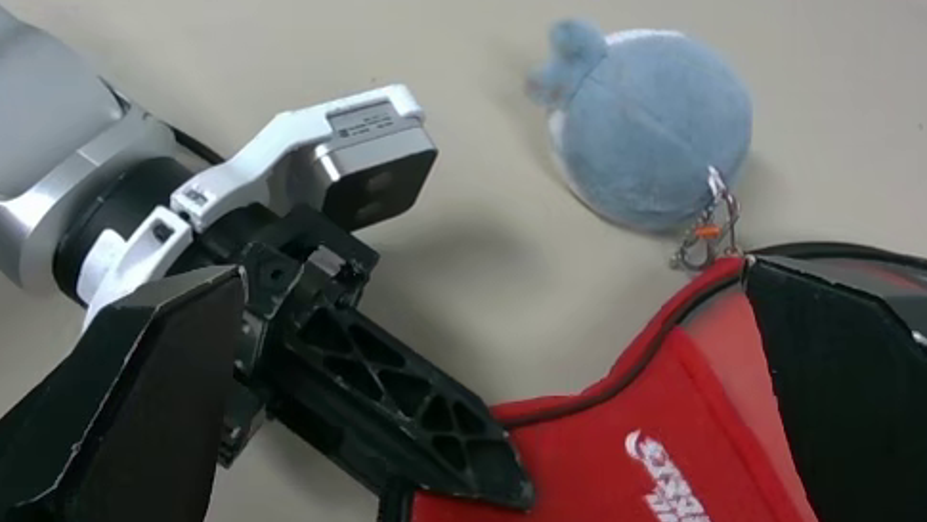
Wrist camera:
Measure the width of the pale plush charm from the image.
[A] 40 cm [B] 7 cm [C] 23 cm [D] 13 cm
[B]
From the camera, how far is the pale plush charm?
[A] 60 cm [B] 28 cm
[B]
